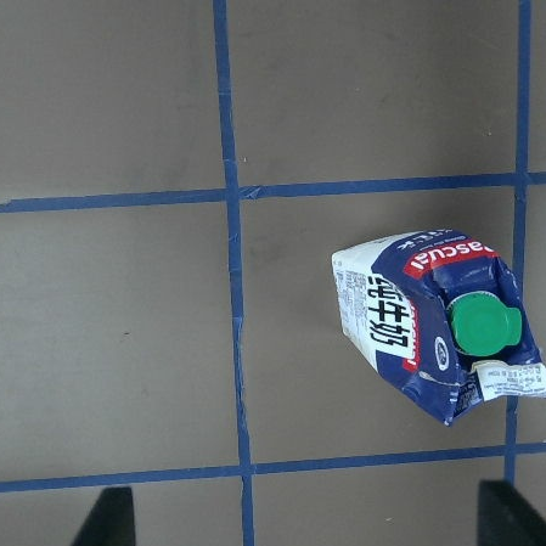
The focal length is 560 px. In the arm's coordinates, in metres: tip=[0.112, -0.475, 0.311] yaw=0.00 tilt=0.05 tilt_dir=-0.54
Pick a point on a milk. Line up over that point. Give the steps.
Milk: at (433, 324)
Where the gripper would land: (260, 317)
Offset right in the picture ≈ 0.085 m
Offset up in the picture ≈ 0.024 m
Picture right, in the arm's axes = (cos(yaw), sin(yaw)) = (cos(0.00), sin(0.00)) = (1.000, 0.000)
Picture up, in the arm's axes = (-sin(yaw), cos(yaw)) = (0.000, 1.000)
Move = offset right × picture right + offset up × picture up = 0.085 × (1.000, 0.000) + 0.024 × (0.000, 1.000) = (0.085, 0.024) m
Goal = tip + move = (0.112, -0.475) + (0.085, 0.024) = (0.197, -0.451) m
Length of the move = √(0.085² + 0.024²) = 0.088 m
Lined up before moving (within 0.02 m)? 0.088 ≥ 0.02, so no
